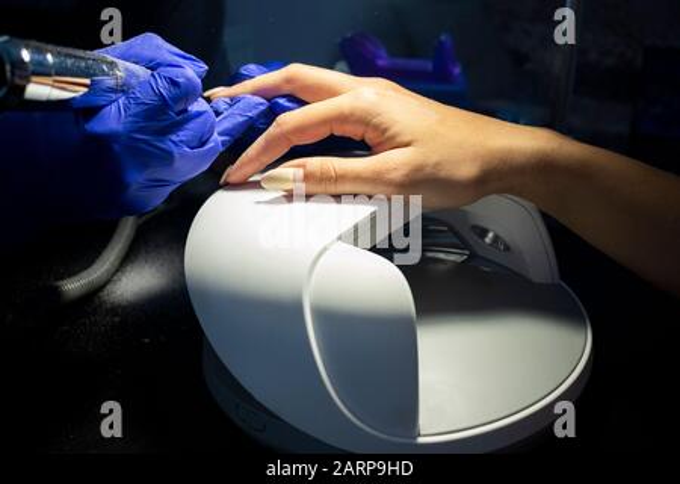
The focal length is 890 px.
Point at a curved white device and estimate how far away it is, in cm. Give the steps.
Location: (381, 327)
Endpoints: (191, 297), (590, 354)
Span in pixels = √((590 − 191)² + (354 − 297)²) = 403 px
Actual span ≈ 20.5 cm
Distance = focal length × actual span / span in pixels = 890 × 20.5 / 403 = 45.3 cm
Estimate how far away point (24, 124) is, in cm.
50.0
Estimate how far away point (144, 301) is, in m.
0.595
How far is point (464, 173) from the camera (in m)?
0.498
